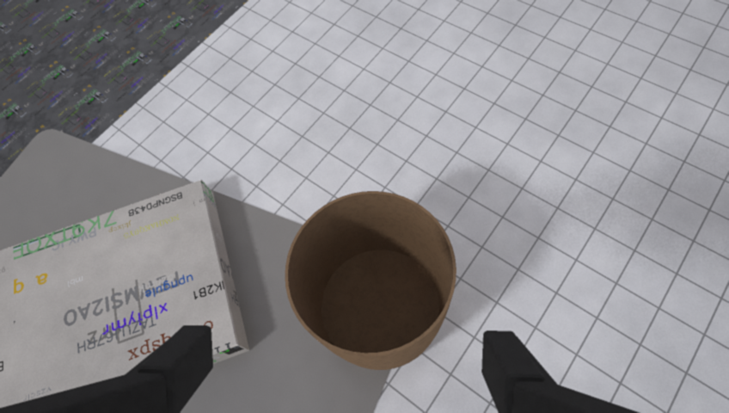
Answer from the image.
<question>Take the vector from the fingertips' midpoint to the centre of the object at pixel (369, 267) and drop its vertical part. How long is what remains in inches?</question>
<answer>2.0</answer>
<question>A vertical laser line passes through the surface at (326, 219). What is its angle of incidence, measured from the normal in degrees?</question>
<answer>89</answer>
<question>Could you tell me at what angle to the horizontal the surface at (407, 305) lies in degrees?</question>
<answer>0</answer>
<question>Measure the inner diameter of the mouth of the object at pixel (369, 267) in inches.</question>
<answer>3.1</answer>
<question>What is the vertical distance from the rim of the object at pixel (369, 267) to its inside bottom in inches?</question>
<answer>3.0</answer>
